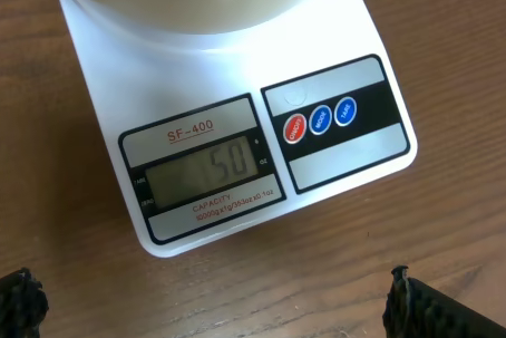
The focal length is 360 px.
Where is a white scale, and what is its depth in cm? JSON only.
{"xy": [253, 115], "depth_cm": 17.5}
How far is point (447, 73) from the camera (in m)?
0.213
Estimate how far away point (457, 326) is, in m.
0.072
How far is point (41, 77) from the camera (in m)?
0.190
